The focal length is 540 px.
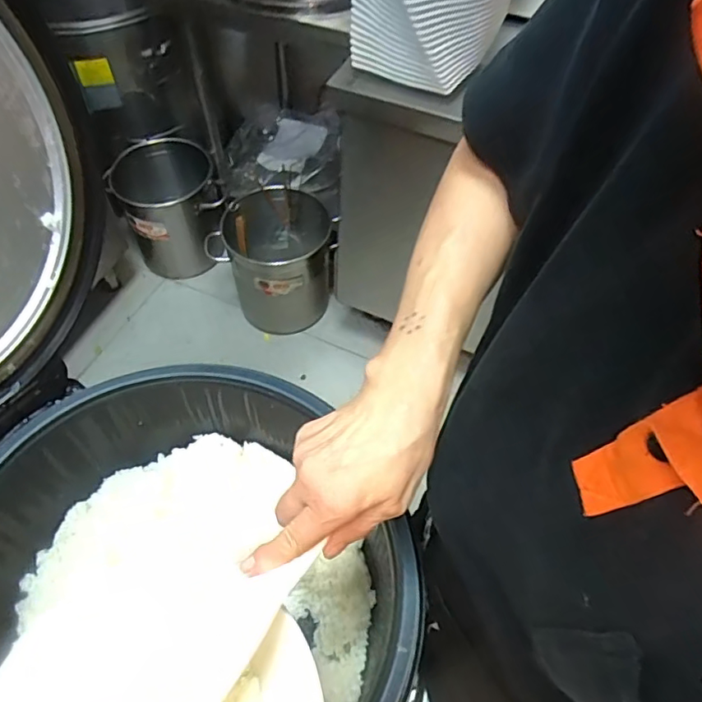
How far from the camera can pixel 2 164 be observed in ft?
1.514

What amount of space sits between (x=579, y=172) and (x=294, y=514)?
0.246 m

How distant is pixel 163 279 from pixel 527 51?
5.428 ft

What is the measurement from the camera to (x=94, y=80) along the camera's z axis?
1505 millimetres

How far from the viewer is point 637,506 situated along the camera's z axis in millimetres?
213

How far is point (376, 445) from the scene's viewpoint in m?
0.330

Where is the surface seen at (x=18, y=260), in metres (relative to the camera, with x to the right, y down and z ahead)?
(-0.319, -0.086, 0.502)

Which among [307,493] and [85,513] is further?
[85,513]

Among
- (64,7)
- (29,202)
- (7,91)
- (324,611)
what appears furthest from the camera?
(64,7)

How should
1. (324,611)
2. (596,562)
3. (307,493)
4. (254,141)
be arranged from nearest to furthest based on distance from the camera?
(596,562) < (307,493) < (324,611) < (254,141)

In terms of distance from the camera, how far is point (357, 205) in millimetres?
1286

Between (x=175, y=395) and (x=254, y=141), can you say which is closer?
(x=175, y=395)

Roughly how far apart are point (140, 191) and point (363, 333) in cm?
82.0

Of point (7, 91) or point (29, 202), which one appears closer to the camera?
point (7, 91)

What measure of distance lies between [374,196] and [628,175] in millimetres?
1057

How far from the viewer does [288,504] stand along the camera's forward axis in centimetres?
34.9

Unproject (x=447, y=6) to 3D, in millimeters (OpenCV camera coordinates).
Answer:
(147, -544, 932)

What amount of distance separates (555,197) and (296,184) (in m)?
1.640

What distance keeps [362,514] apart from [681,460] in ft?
0.635

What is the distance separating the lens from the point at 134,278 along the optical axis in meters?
1.803

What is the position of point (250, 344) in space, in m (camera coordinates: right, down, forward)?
(-0.331, -0.018, 1.740)

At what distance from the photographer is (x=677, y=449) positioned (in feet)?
0.592

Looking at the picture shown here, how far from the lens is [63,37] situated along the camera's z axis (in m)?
1.450
